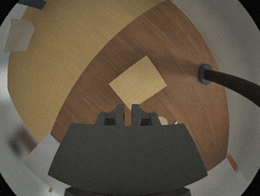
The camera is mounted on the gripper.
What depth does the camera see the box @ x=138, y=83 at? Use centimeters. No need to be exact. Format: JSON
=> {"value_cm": 27}
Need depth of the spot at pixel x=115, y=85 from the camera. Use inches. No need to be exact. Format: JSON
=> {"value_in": 11}
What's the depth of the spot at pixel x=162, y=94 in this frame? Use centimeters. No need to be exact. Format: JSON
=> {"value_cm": 34}
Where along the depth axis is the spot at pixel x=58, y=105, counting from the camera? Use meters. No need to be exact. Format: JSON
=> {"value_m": 1.33}
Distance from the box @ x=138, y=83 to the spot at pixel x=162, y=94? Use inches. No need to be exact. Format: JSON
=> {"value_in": 5}
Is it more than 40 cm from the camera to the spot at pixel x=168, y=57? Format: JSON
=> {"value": false}
